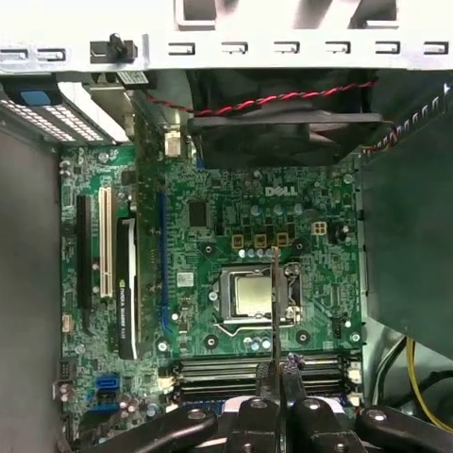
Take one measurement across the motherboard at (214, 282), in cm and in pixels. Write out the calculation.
Real size ≈ 24.2 cm
Endpoints: (62, 282), (358, 282)
Apparent size = 358 - 62 = 296 px
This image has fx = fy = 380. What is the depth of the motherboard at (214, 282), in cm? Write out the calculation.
Distance = focal length × real size / apparent size = 380 × 24.2 / 296 = 31.1 cm
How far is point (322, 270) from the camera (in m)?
0.31
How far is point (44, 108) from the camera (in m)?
0.23
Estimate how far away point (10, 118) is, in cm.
23.9
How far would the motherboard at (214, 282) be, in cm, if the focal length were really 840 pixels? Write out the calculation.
Distance = focal length × real size / apparent size = 840 × 24.2 / 296 = 68.7 cm
